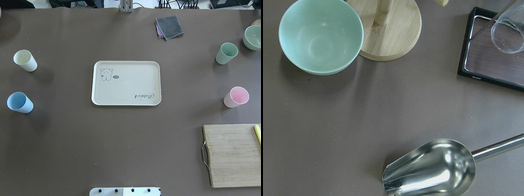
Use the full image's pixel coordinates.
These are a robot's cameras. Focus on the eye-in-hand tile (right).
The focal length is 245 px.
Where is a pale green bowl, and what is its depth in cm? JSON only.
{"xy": [321, 36], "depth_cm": 44.6}
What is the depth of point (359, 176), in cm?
42.4
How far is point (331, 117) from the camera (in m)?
0.434
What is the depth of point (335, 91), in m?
0.441
